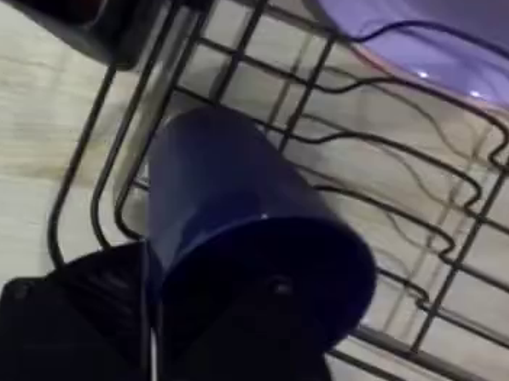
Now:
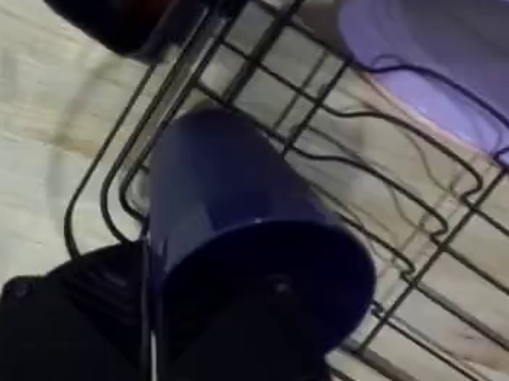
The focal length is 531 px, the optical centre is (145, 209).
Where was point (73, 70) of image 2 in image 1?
[48, 96]
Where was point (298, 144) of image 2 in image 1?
[297, 131]
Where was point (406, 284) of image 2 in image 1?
[449, 267]
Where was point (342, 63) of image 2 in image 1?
[328, 39]
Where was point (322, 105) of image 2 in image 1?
[315, 85]
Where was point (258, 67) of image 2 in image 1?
[241, 60]
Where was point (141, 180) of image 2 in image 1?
[138, 200]
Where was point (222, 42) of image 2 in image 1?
[197, 40]
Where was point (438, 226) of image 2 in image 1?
[472, 193]
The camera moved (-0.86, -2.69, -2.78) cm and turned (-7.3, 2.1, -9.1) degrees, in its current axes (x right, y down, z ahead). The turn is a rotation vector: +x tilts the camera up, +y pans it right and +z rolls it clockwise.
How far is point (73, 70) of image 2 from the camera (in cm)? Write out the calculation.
Match in image 1: (48, 96)
Lens distortion: small
Corrected for the turn = (48, 96) rotated by (7.3, -2.1, 9.1) degrees = (49, 6)
Shift in y = 6 - 70 = -64 px
Pixels from centre = 6 - 209 = -203 px
Depth = (focal length * move down - pixels from centre * move ahead) / shift = (531 * (-2.69) - (-203) * (-2.78)) / (-64) = (-1428.39 - 564.34) / (-64) = -1992.73 / (-64) = 31.1 cm
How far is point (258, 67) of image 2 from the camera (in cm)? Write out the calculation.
Match in image 1: (241, 60)
Lens distortion: small
Corrected for the turn = (241, 60) rotated by (7.3, -2.1, 9.1) degrees = (253, 2)
Shift in y = 2 - 67 = -65 px
Pixels from centre = 2 - 209 = -207 px
Depth = (focal length * move down - pixels from centre * move ahead) / shift = (531 * (-2.69) - (-207) * (-2.78)) / (-65) = (-1428.39 - 575.46) / (-65) = -2003.85 / (-65) = 30.8 cm
